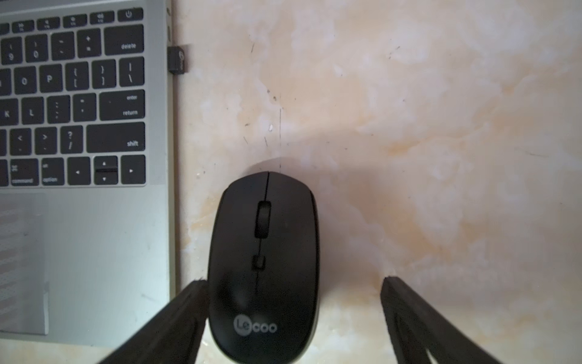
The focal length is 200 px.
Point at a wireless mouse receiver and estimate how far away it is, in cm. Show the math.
Position in the image: (176, 60)
Edge pixels: (176, 46), (176, 74)
Apparent span = 74 - 46 = 28 px
True span ≈ 1.7 cm
Distance = focal length × true span / apparent span = 200 × 1.7 / 28 = 12.1 cm
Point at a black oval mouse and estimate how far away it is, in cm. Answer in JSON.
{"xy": [265, 258], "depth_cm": 9.6}
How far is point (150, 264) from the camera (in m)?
0.13
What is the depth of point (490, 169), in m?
0.11
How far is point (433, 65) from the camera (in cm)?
11.8
